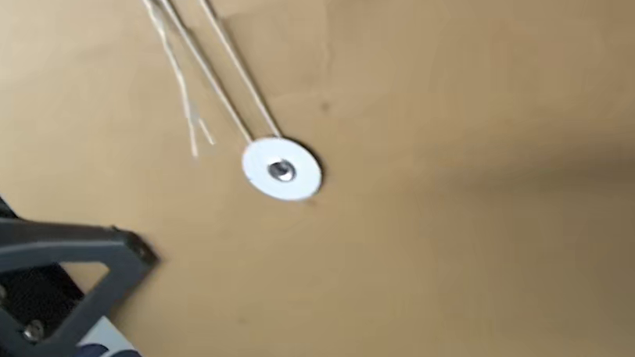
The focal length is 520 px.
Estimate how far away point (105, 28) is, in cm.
14.1
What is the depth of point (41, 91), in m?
0.160
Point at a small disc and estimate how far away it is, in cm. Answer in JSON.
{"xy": [280, 165], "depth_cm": 15.6}
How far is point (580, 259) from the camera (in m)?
0.151
